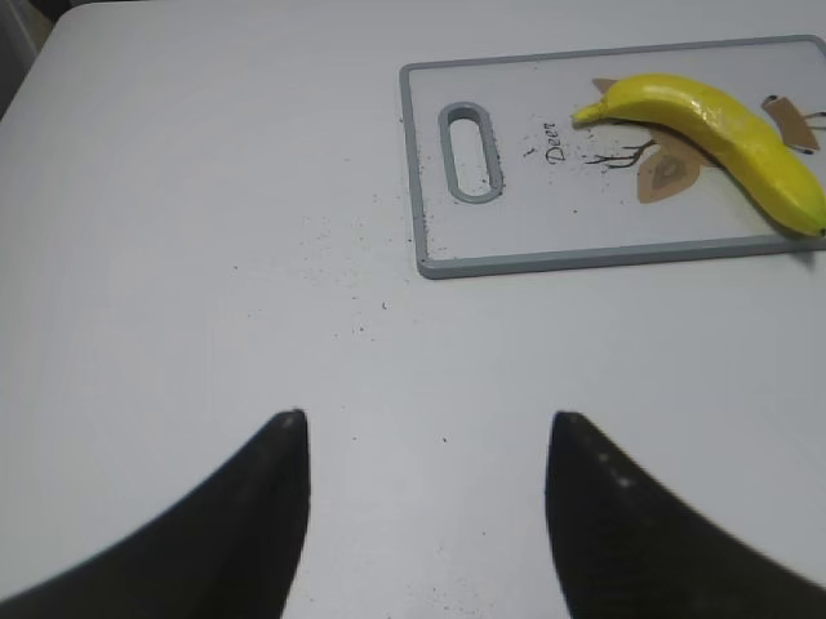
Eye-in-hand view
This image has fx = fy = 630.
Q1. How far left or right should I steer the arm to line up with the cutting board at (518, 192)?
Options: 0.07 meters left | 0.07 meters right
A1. 0.07 meters right

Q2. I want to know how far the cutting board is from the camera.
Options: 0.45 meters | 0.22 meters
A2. 0.45 meters

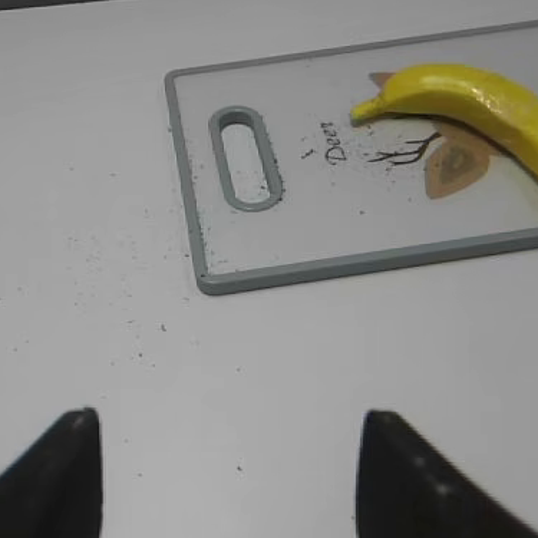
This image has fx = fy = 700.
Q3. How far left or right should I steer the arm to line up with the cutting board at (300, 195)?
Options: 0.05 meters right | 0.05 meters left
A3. 0.05 meters right

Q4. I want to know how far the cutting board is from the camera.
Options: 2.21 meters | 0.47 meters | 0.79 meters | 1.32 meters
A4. 0.47 meters

